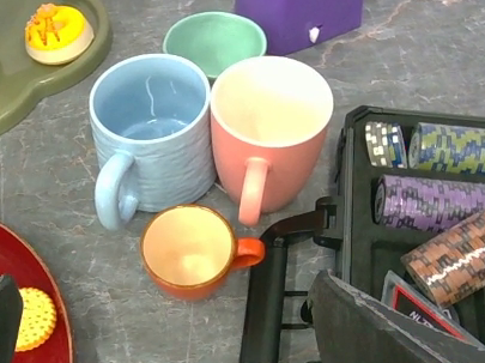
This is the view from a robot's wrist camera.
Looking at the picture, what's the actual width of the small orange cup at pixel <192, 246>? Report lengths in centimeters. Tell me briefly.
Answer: About 6.4cm.
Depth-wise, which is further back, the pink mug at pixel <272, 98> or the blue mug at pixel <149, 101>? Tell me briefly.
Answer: The blue mug is more distant.
